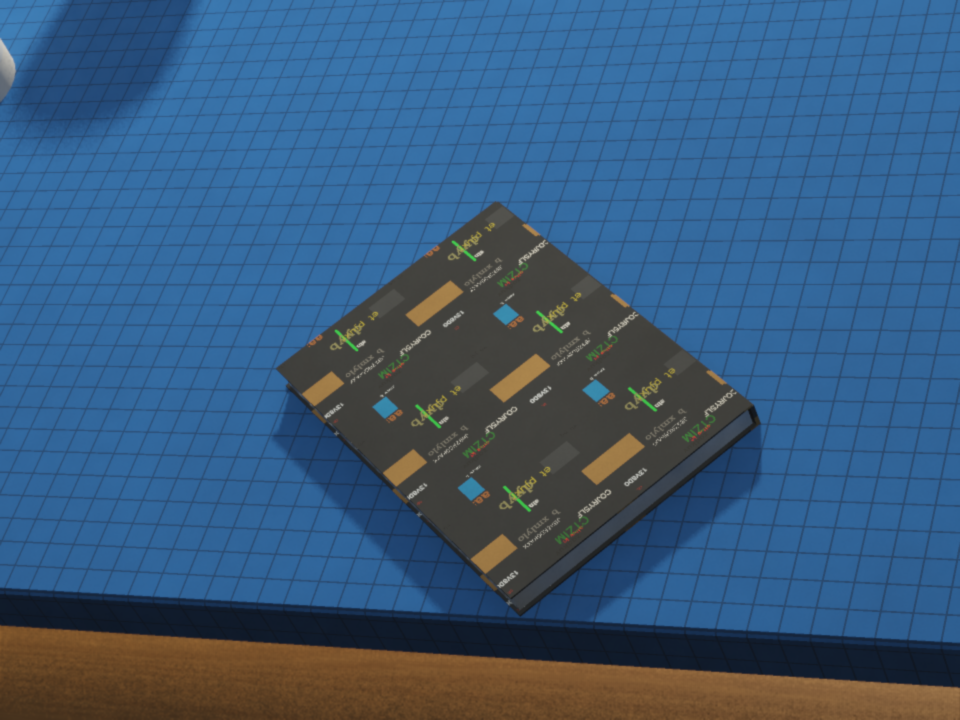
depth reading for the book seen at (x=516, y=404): 107 cm
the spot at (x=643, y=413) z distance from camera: 104 cm
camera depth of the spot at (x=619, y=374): 106 cm
